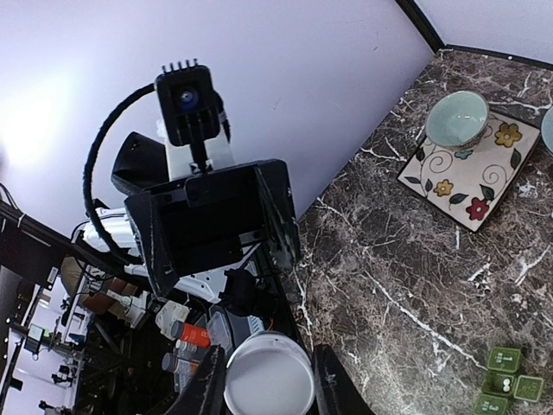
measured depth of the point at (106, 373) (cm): 247
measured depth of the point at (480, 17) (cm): 41
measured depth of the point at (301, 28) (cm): 57
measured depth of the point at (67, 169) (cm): 59
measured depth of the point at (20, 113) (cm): 49
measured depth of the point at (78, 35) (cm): 46
